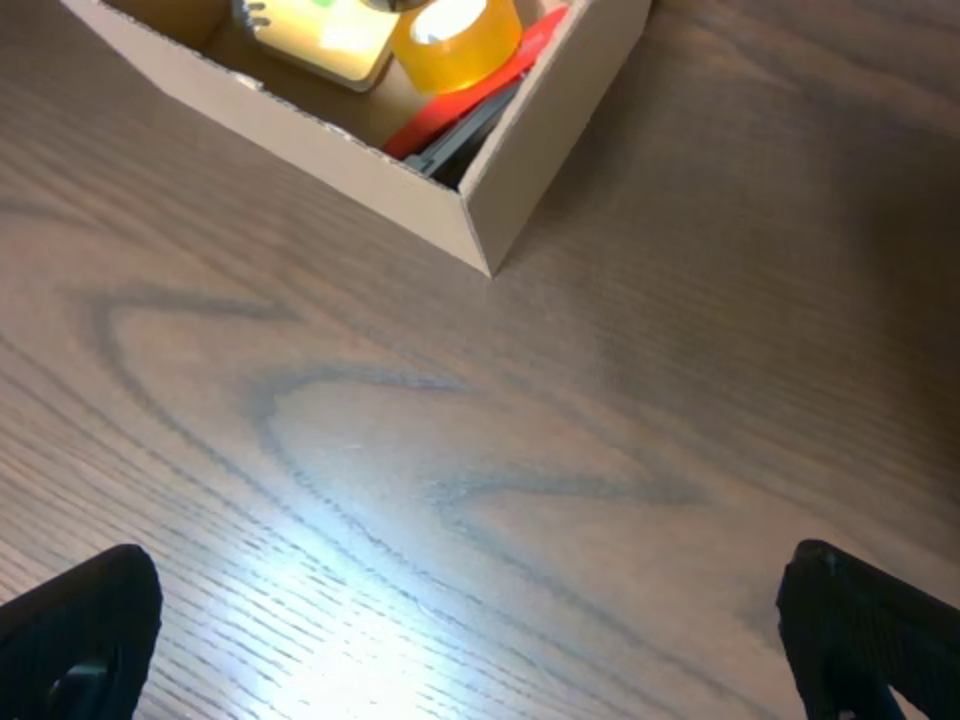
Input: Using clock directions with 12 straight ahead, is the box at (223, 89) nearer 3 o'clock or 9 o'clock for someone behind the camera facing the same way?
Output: 9 o'clock.
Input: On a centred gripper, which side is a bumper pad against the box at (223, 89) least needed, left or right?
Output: Right.
